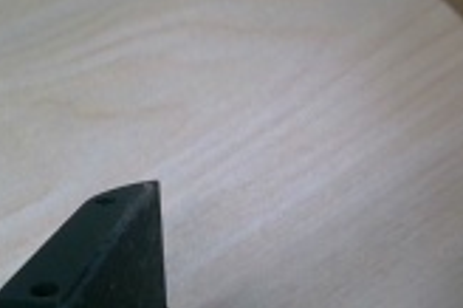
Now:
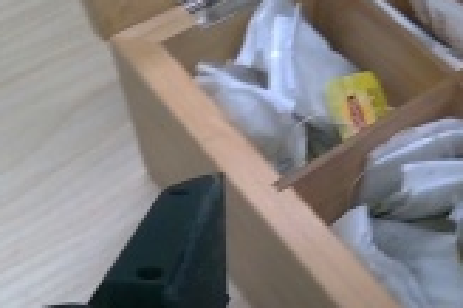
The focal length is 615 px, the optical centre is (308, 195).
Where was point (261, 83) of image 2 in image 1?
out of view
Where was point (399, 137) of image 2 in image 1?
out of view
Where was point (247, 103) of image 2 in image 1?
out of view
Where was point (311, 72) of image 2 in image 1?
out of view
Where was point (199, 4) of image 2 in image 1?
out of view
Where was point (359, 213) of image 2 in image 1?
out of view
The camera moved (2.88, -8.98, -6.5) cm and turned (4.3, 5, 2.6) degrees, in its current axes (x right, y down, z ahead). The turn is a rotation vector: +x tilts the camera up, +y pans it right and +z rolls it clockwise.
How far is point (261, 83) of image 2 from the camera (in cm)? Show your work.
Same point in image 1: out of view, so can't triangulate
Depth by eye ≈ 19.9 cm
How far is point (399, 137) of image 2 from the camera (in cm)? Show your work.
Same point in image 1: out of view, so can't triangulate
Depth by eye ≈ 18.6 cm
